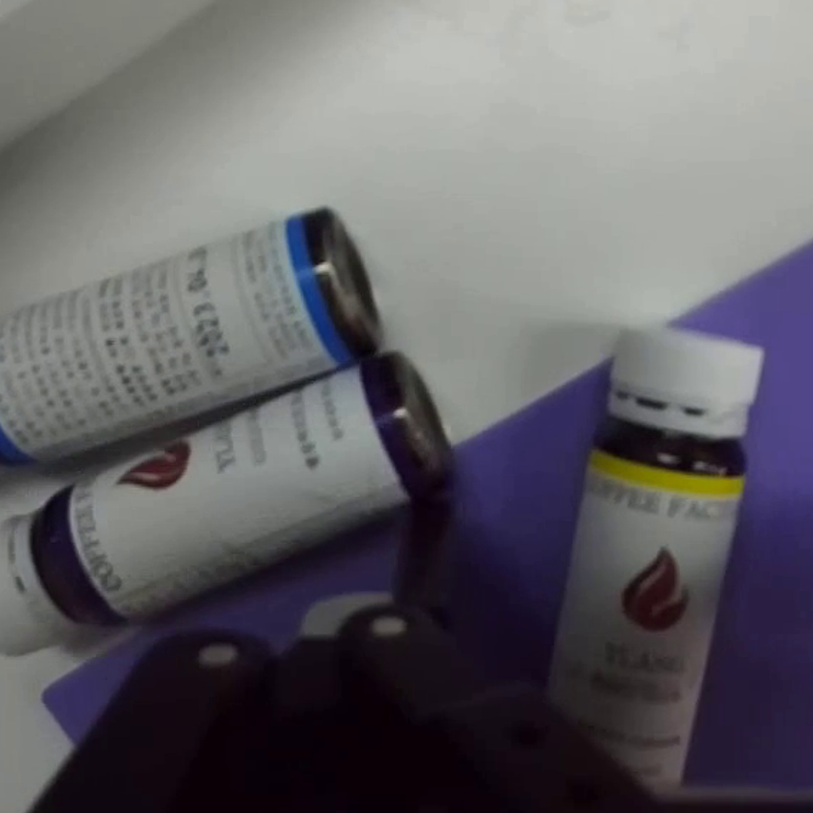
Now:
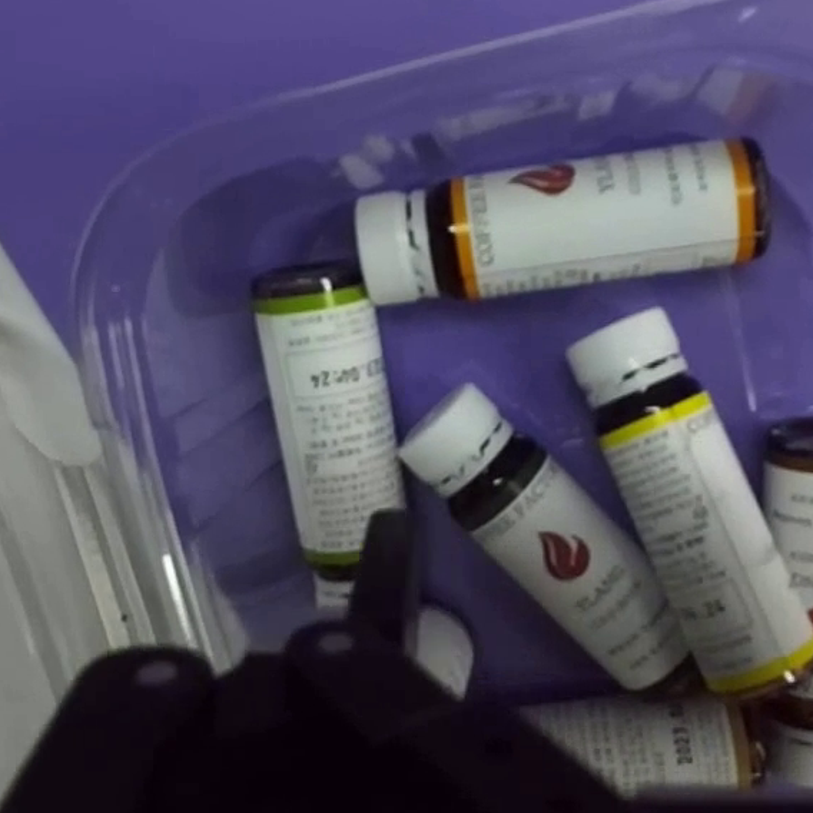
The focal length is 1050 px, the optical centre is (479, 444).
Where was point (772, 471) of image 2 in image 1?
out of view
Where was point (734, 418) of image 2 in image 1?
out of view
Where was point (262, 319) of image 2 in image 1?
out of view
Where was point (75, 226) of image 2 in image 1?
out of view
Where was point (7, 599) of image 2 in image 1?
out of view
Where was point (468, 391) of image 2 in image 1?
out of view
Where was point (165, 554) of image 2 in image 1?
out of view
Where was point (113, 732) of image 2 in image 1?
on the gripper
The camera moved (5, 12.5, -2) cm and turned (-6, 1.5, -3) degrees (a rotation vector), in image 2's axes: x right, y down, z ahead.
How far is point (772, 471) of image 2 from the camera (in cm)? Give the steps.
Same point in image 1: out of view, so can't triangulate
Depth by eye ≈ 22.2 cm
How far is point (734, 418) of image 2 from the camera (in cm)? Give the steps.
Same point in image 1: out of view, so can't triangulate
Depth by eye ≈ 23.1 cm
